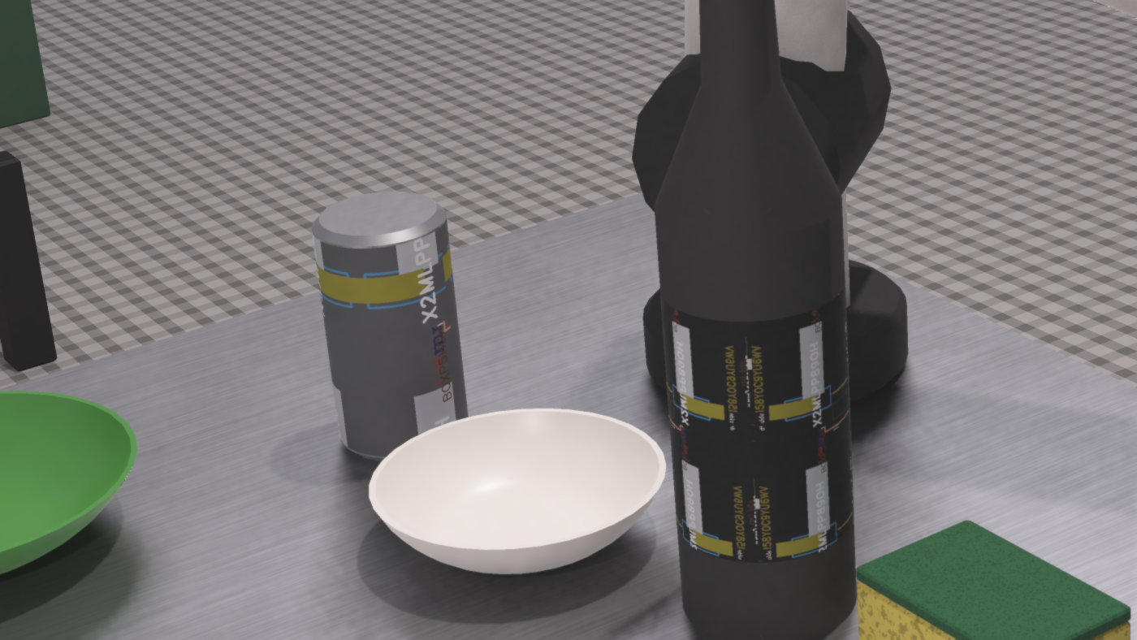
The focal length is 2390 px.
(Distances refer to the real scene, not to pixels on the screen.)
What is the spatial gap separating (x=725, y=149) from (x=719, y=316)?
0.220 ft

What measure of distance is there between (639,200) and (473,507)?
0.404m

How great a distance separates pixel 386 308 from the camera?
1.152 metres

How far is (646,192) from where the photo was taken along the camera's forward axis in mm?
1182

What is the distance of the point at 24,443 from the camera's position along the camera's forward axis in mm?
1208

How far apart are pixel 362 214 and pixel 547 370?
16.0cm

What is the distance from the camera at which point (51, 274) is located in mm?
3157

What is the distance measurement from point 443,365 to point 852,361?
20.5cm

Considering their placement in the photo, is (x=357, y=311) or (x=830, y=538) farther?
(x=357, y=311)

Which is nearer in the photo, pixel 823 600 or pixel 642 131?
pixel 823 600

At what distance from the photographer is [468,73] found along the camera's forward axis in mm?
3794

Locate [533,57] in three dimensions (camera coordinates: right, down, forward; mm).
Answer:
(-56, -423, 3843)

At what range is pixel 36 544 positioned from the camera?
1.078m

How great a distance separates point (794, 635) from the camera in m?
1.007

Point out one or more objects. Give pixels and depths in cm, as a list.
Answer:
- can [389,319]: 115.5 cm

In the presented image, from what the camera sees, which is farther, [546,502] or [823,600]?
[546,502]

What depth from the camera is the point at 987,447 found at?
3.784 feet

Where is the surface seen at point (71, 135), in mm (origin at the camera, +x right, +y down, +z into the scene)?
(-765, -284, 3675)
